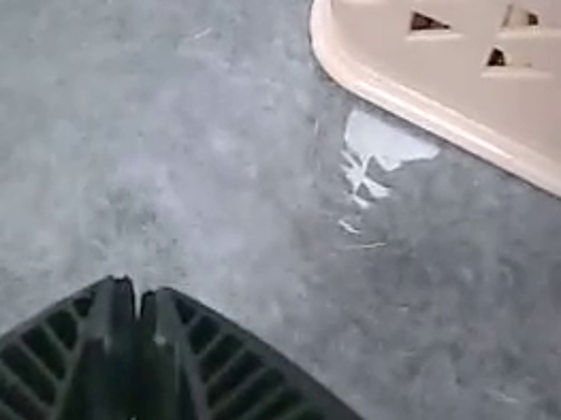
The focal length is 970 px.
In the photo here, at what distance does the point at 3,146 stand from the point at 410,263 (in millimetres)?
91

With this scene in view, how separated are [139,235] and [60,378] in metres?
0.091

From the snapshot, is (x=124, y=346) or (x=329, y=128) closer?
(x=124, y=346)

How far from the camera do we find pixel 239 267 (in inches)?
7.91

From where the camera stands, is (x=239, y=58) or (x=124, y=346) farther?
(x=239, y=58)

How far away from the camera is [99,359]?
0.116 metres

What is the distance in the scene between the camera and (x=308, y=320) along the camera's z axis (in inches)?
7.77

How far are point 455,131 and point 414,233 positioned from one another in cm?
2.3

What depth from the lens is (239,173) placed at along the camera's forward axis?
20.7cm

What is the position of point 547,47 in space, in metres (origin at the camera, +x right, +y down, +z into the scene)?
(0.044, -0.027, 0.165)

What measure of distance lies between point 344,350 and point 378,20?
65 millimetres

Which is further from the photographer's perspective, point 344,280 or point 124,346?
point 344,280

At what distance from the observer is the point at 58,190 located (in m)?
0.207

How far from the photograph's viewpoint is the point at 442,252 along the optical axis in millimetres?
201

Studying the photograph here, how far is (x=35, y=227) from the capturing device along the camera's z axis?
0.670ft

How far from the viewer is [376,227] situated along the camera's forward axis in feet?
0.667

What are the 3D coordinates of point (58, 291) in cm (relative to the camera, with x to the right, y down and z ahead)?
(-4.6, 1.7, 20.0)

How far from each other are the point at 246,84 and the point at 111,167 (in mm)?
35

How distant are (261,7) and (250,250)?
0.058 m

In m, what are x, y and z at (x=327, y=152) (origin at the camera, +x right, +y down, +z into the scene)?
(0.010, -0.012, 0.208)

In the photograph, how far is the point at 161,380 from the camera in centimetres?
12.1
